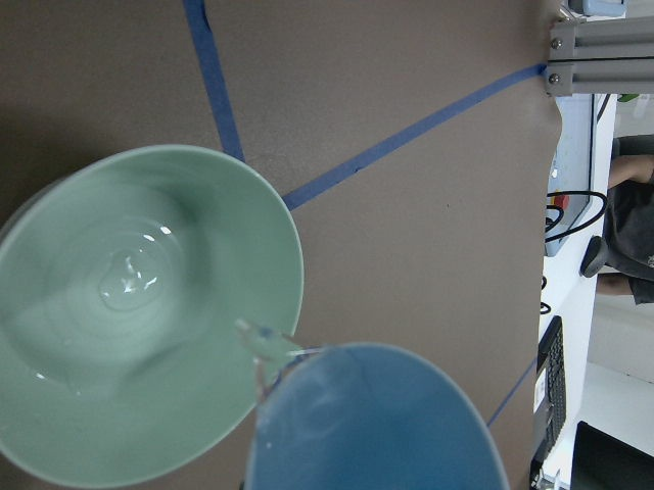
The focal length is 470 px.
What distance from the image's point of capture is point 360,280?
309mm

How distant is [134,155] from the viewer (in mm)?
137

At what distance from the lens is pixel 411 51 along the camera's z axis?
0.298 metres

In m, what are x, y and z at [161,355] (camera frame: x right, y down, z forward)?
(-0.070, 0.048, 0.200)

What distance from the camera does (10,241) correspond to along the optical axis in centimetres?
12.1

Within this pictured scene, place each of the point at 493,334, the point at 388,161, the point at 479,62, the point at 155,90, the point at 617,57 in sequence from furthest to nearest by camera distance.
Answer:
1. the point at 493,334
2. the point at 617,57
3. the point at 479,62
4. the point at 388,161
5. the point at 155,90

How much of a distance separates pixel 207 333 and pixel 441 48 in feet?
0.808

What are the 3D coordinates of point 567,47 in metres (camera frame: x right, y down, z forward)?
(0.222, -0.181, 0.434)

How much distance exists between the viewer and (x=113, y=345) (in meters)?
0.186

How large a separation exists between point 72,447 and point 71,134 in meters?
0.107

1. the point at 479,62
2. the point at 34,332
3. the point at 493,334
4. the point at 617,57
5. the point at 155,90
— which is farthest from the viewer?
the point at 493,334

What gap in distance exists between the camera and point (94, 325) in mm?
180

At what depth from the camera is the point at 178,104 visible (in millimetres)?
192

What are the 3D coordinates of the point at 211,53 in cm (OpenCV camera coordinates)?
(-4.9, -8.0, 19.8)

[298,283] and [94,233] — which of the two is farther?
[298,283]

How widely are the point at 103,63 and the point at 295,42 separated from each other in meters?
0.096

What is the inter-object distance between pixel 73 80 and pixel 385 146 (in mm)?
185

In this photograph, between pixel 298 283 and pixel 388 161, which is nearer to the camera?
pixel 298 283

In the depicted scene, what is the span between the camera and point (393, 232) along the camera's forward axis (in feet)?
1.068

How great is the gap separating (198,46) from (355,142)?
11.0 centimetres

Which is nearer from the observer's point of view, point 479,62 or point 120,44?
point 120,44

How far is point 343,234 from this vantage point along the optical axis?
287 mm

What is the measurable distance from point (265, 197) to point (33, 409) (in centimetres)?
10.5
